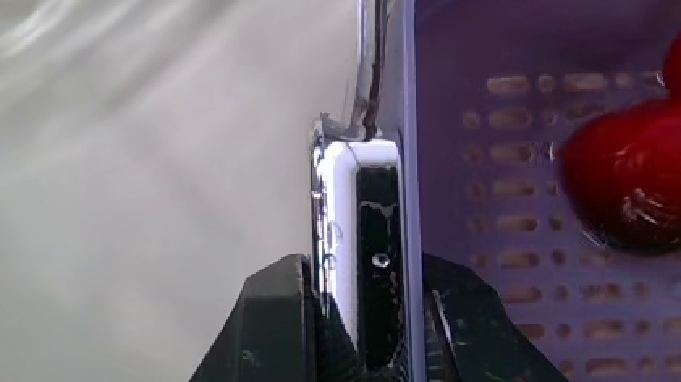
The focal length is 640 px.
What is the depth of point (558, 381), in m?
0.065
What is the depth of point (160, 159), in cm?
15.3
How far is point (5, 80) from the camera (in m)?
0.155
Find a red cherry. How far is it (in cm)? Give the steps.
Position in the image: (652, 175)
Edge pixels: (633, 109), (675, 247)
Apparent span = sqrt((675 - 633)^2 + (247 - 109)^2) = 144 px
Real span ≈ 2.7 cm
Distance = focal length * real span / apparent span = 640 * 2.7 / 144 = 12.0 cm
